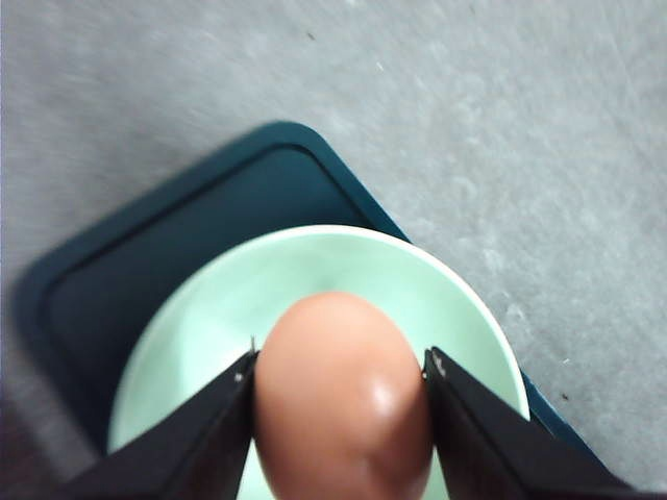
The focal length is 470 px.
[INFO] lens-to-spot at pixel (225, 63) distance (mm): 266
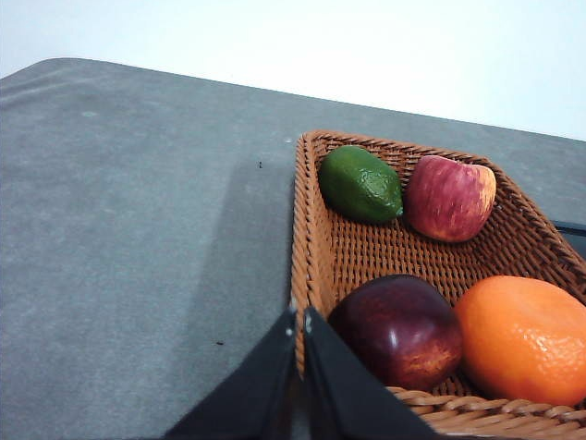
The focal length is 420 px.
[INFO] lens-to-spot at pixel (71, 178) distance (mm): 380
